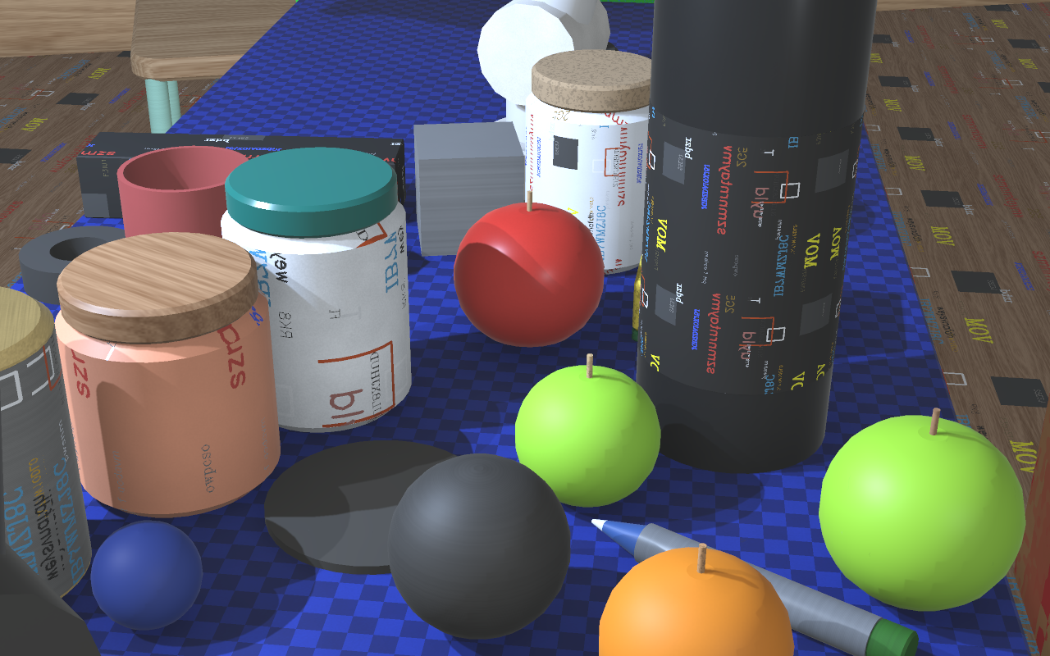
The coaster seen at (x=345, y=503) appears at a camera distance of 0.59 m.
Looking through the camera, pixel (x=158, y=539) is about 0.51 m away.
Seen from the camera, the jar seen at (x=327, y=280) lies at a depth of 0.61 m.
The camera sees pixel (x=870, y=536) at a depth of 0.51 m.
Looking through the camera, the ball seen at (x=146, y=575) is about 0.50 m away.
